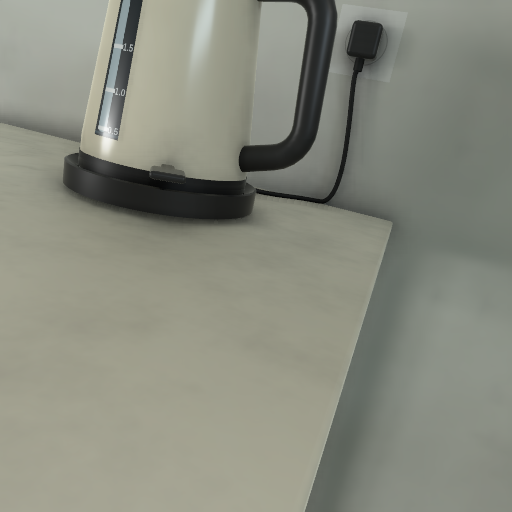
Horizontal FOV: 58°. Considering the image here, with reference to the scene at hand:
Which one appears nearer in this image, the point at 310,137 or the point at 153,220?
the point at 153,220

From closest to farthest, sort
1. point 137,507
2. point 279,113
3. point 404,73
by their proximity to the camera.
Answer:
point 137,507 < point 404,73 < point 279,113

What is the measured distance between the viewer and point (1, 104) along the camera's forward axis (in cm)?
75.1

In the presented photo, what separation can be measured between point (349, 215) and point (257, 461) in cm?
45.6

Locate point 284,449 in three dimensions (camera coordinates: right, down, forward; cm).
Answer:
(0.8, 5.7, 13.6)

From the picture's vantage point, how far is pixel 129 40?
353 millimetres

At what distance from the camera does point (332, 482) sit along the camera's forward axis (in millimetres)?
702

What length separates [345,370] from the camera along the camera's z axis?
191 millimetres

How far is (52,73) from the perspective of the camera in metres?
0.71

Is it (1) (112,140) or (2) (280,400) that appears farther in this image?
(1) (112,140)

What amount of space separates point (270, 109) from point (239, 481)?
553mm

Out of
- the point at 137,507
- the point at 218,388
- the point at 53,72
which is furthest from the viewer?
the point at 53,72

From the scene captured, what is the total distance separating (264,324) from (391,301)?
1.435ft

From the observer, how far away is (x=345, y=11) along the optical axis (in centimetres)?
55.6

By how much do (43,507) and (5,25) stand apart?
0.82 m

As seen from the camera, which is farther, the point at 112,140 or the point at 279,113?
the point at 279,113

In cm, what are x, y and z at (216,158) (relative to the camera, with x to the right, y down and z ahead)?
(-3.3, -8.2, 38.3)

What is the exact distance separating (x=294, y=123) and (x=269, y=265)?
0.484ft

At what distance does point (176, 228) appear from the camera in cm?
34.4

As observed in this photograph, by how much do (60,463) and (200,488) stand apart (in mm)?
35

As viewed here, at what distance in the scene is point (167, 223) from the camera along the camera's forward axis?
35.3 cm

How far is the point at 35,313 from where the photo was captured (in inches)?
7.18

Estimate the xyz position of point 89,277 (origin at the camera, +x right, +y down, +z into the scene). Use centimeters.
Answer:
(-8.2, 1.1, 22.6)
